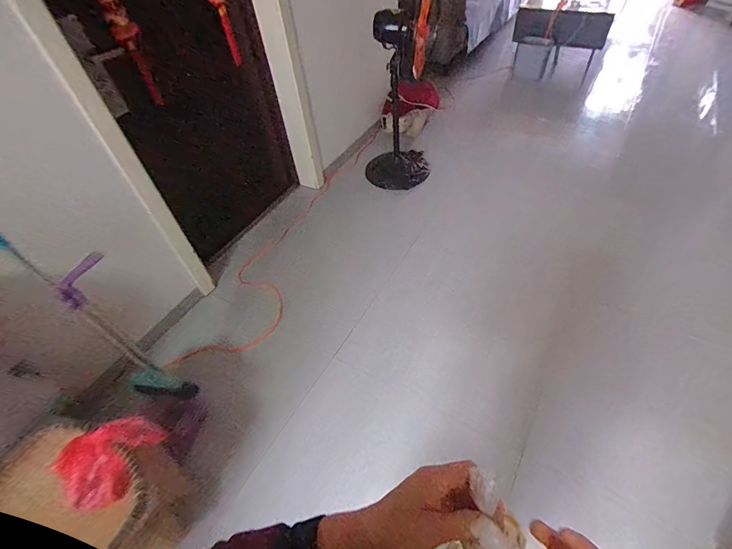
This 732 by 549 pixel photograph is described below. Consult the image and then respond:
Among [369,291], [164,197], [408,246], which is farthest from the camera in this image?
[408,246]

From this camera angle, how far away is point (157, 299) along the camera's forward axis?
180.8 centimetres

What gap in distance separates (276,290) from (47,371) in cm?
96.4

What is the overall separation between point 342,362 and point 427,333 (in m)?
0.475

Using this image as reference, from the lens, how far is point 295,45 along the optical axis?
1.949 m

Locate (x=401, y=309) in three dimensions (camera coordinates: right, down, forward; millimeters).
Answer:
(187, 190, 1983)

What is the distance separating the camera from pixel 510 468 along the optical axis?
158.1 cm

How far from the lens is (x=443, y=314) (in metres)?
2.001

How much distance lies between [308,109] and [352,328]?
1358 mm

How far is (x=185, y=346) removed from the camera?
5.726 ft

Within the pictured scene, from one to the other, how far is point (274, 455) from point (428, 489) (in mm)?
1413

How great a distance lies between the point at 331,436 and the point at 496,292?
1161 millimetres

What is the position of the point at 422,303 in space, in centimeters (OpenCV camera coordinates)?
(30.6, 16.1, 203.1)

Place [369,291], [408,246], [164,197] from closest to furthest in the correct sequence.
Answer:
1. [164,197]
2. [369,291]
3. [408,246]

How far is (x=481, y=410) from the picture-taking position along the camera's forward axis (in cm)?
170.4

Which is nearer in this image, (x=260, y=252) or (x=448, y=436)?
(x=448, y=436)

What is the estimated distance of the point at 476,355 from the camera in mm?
1780

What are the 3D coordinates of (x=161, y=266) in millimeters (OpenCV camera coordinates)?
(-976, -39, 1777)

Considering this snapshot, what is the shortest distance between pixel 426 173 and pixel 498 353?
4.340ft

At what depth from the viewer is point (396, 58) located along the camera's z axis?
208.2 cm

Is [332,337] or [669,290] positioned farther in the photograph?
[669,290]

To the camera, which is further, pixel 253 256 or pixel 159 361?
pixel 253 256

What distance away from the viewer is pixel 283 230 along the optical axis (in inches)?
86.27
